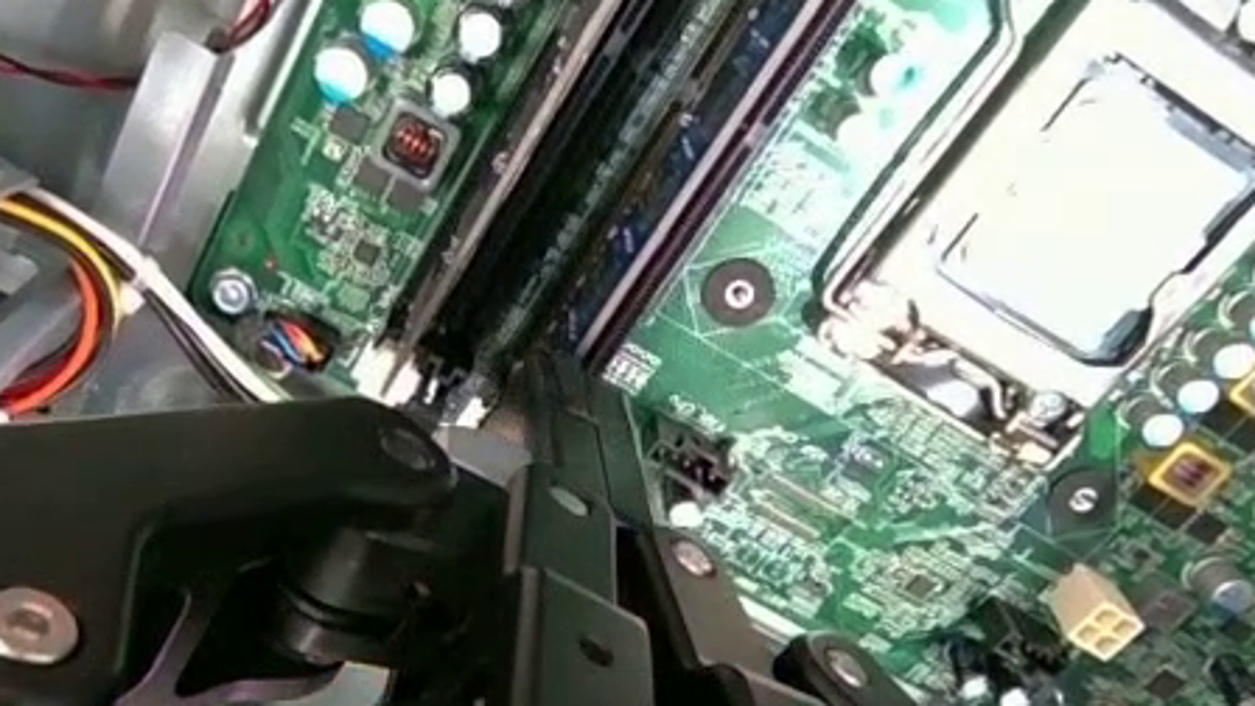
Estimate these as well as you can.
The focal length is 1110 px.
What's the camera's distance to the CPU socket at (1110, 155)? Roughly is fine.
About 16 centimeters.
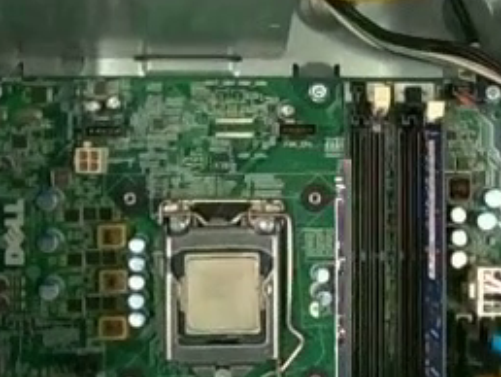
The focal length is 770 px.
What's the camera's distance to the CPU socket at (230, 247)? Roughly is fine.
About 31 centimeters.
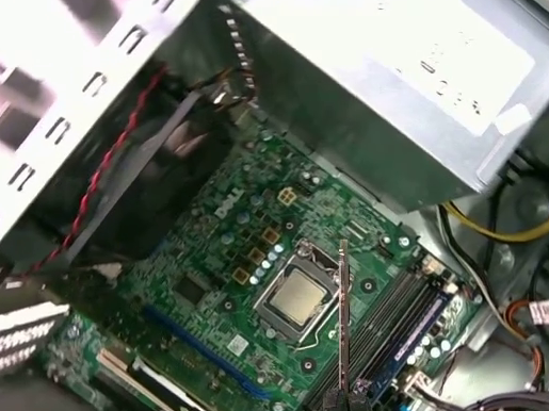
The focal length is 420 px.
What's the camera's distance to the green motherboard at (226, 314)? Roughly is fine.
About 32 centimeters.
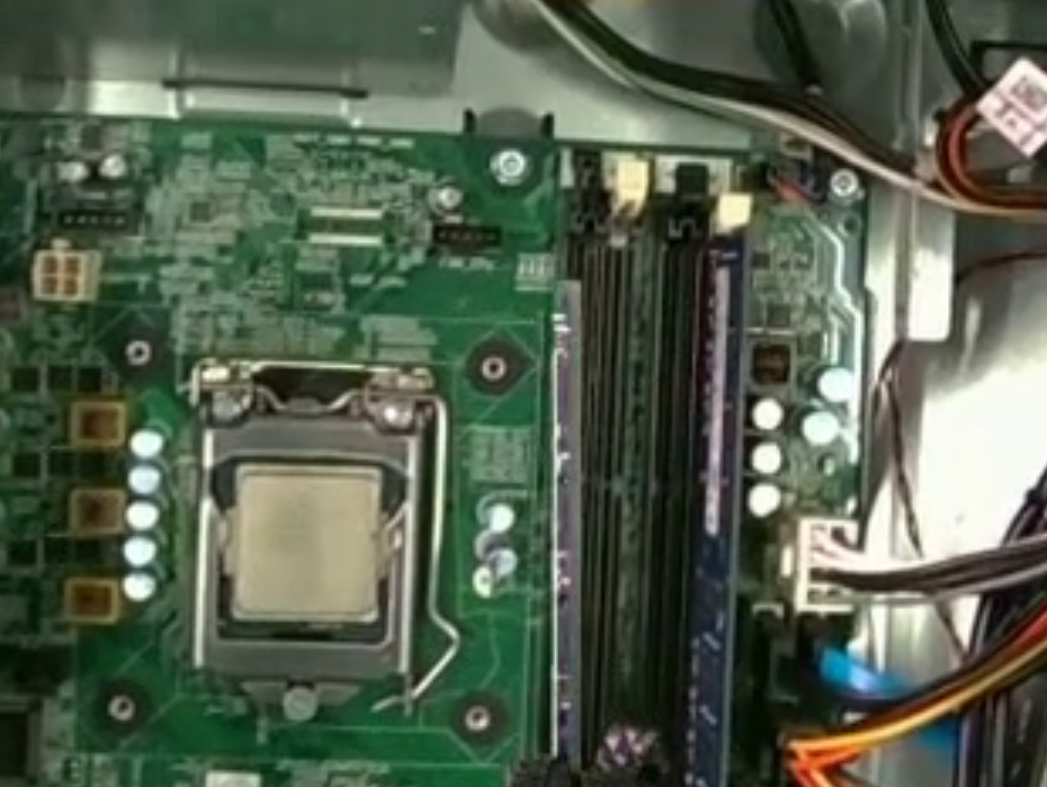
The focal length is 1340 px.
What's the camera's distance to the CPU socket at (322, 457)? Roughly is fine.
About 28 centimeters.
